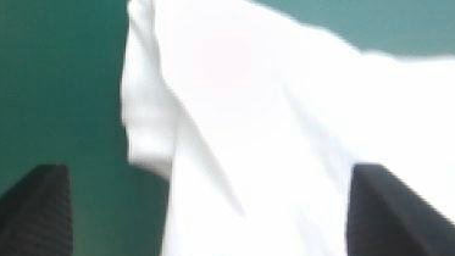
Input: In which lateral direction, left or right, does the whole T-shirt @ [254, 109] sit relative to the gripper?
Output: Right.
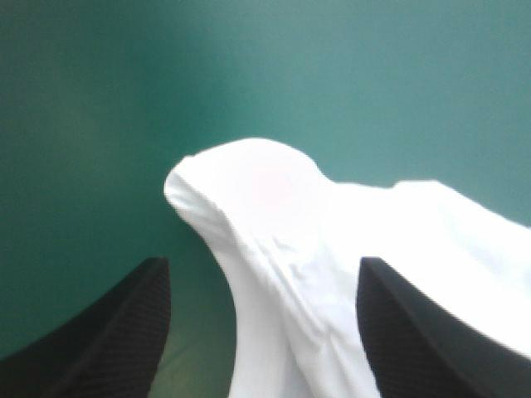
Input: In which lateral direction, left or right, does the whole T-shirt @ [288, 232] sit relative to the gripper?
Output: Right.
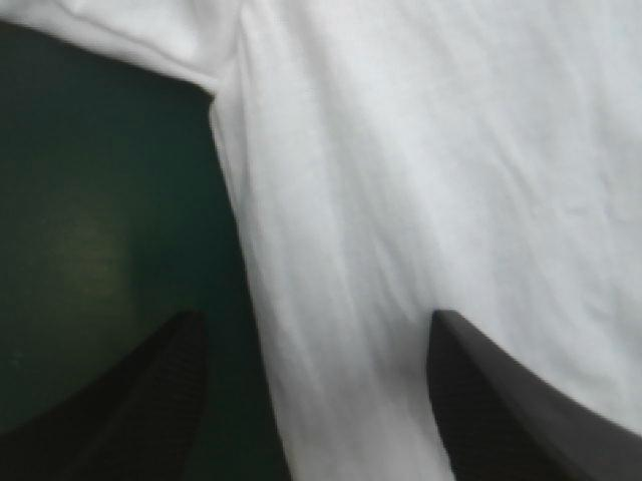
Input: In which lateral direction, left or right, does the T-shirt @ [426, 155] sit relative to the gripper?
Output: Right.
